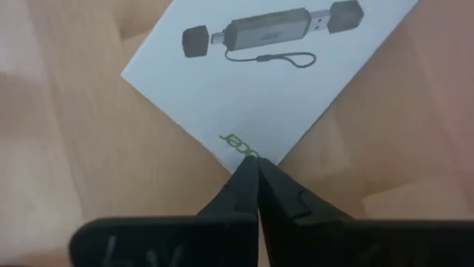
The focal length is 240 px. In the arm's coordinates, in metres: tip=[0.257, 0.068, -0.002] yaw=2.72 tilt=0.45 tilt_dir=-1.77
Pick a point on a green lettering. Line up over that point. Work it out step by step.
Green lettering: pixel (238, 142)
Where the gripper would land: (259, 172)
Offset right in the picture ≈ -0.009 m
Offset up in the picture ≈ 0.013 m
Picture right, in the arm's axes = (cos(yaw), sin(yaw)) = (cos(2.72), sin(2.72)) = (-0.912, 0.409)
Picture up, in the arm's axes = (-sin(yaw), cos(yaw)) = (-0.409, -0.912)
Move = offset right · picture right + offset up · picture up = -0.009 · (-0.912, 0.409) + 0.013 · (-0.409, -0.912) = (0.003, -0.016) m
Target = tip + move = (0.257, 0.068) + (0.003, -0.016) = (0.260, 0.052) m
Distance to move = √(0.003² + (-0.016)²) = 0.016 m
Lined up to begin with (within 0.02 m)? 0.016 < 0.02, so yes
